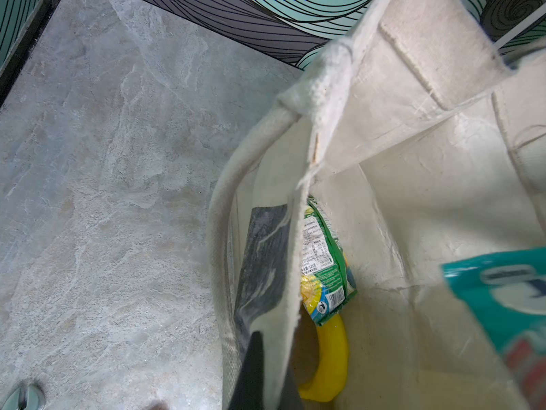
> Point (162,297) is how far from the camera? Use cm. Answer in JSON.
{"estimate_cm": 28.0}
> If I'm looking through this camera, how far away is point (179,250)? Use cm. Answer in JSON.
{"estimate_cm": 30.3}
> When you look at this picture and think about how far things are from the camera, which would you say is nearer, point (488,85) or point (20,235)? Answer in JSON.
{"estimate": "point (488,85)"}
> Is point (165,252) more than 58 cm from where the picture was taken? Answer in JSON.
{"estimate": false}
